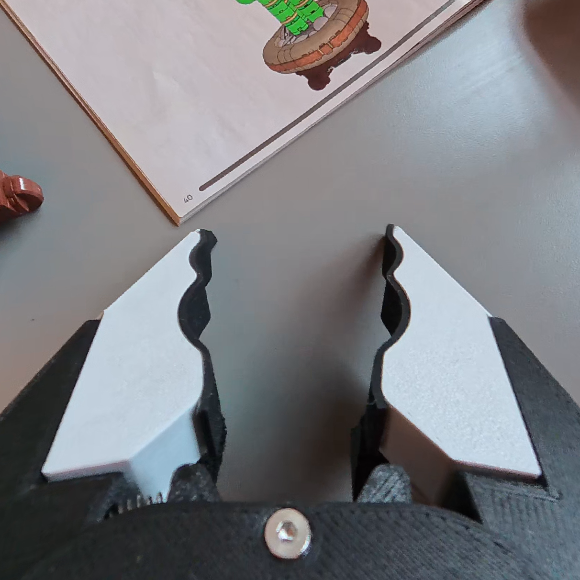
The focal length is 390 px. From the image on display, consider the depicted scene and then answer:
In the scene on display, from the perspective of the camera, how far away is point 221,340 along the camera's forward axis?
146mm

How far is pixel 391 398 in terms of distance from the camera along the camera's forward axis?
0.073 metres

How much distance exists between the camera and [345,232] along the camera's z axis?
15.3 centimetres

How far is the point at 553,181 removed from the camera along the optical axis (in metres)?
0.153

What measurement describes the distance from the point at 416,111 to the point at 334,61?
0.044 meters

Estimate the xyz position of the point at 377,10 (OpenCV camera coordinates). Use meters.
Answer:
(0.041, -0.131, 0.171)

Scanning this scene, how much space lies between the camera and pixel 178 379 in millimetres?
78

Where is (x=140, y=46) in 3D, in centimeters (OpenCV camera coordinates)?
(-6.9, -11.5, 17.4)

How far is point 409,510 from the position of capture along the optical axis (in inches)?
2.13

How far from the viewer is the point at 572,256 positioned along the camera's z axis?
14.6 centimetres

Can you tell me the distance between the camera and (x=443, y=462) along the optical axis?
0.209ft

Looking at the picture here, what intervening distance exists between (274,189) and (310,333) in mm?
61

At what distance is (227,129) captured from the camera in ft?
0.535

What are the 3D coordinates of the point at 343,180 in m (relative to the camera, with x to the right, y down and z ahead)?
(0.023, -0.046, 0.158)
